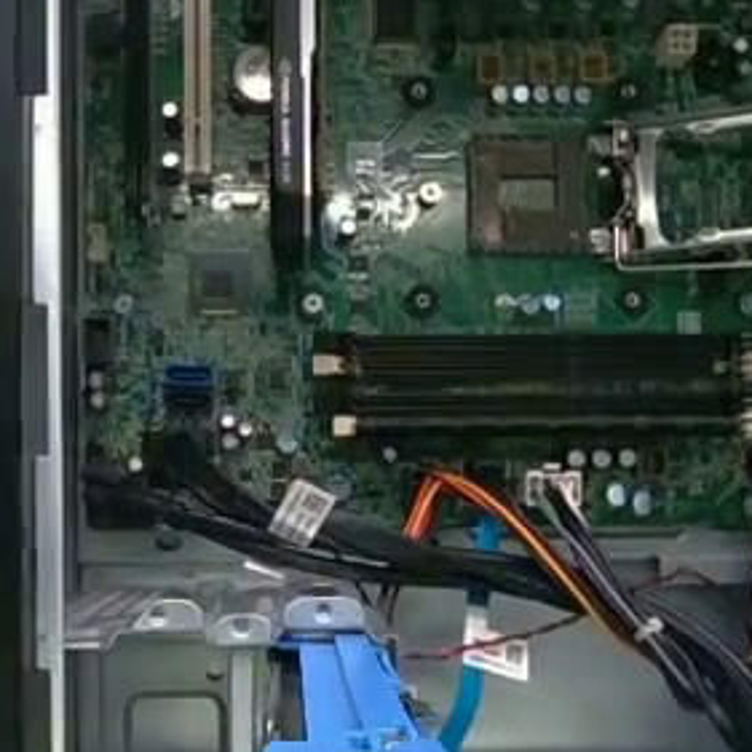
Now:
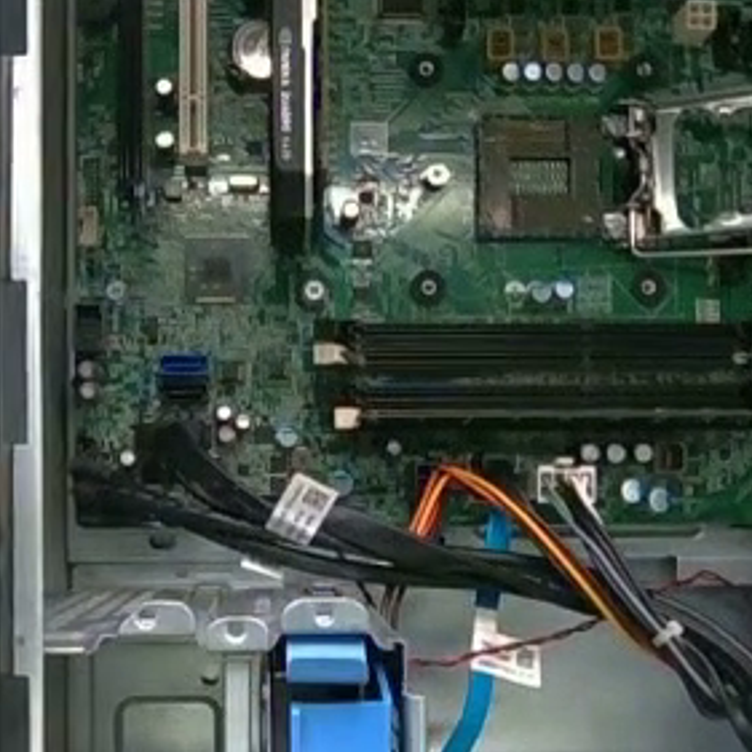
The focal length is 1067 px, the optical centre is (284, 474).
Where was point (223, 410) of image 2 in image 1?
[226, 418]
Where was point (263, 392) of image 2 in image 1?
[264, 400]
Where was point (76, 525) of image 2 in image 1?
[87, 528]
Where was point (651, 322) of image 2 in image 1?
[635, 333]
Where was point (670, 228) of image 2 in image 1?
[653, 244]
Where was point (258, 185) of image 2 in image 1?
[259, 203]
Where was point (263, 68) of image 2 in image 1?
[264, 92]
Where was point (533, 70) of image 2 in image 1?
[522, 93]
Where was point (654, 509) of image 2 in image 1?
[638, 512]
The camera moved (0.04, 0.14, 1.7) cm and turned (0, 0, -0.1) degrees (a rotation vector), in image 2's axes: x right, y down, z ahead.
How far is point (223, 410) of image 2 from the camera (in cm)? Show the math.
In image 1: (226, 418)
Lens distortion: small
Without the rotation = (226, 418) rotated by (0, 0, 0.1) degrees = (226, 418)
Shift in y = 418 - 410 = 8 px, too small to triangulate
Depth ≈ 34.5 cm
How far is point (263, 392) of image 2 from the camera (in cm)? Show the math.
In image 1: (264, 400)
Lens distortion: small
Without the rotation = (264, 400) rotated by (0, 0, 0.1) degrees = (264, 400)
Shift in y = 400 - 392 = 8 px, too small to triangulate
Depth ≈ 35.5 cm
